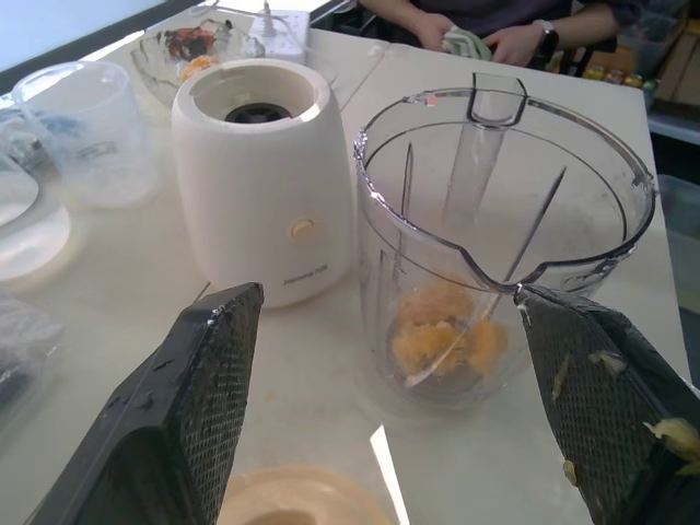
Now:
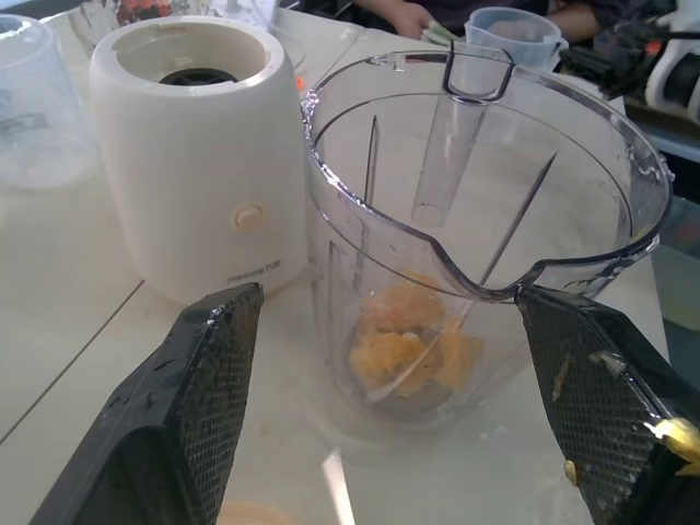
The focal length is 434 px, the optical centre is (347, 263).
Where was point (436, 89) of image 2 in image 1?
[461, 118]
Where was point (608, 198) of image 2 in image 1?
[608, 206]
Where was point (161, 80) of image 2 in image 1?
[227, 116]
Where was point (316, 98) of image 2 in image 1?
[365, 137]
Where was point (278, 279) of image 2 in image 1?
[325, 281]
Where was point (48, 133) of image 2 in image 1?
[122, 160]
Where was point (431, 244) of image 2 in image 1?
[459, 251]
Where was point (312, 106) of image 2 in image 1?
[362, 143]
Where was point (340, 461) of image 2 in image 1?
[385, 436]
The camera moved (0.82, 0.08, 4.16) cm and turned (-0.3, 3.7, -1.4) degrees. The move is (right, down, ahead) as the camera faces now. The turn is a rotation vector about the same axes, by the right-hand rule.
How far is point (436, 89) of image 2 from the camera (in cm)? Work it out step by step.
In image 1: (461, 118)
Lens distortion: small
With the camera's turn undone = (461, 118) rotated by (0.3, -3.7, 1.4) degrees = (435, 120)
Shift in y = 120 - 89 = 31 px
Pixels from centre = 120 - 263 = -143 px
Depth = (focal length * move down - pixels from centre * move ahead) / shift = (434 * 0.08 - (-143) * 4.16) / 31 = (34.72 - (-594.88)) / 31 = 629.6 / 31 = 20.3 cm
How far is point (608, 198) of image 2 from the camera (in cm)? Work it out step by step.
In image 1: (608, 206)
Lens distortion: small
With the camera's turn undone = (608, 206) rotated by (0.3, -3.7, 1.4) degrees = (573, 212)
Shift in x = 573 - 608 = -35 px
Pixels from centre = 573 - 347 = 226 px
Depth = (focal length * move right - pixels from centre * move ahead) / shift = (434 * 0.82 - 226 * 4.16) / (-35) = (355.88 - 940.16) / (-35) = -584.28 / (-35) = 16.7 cm
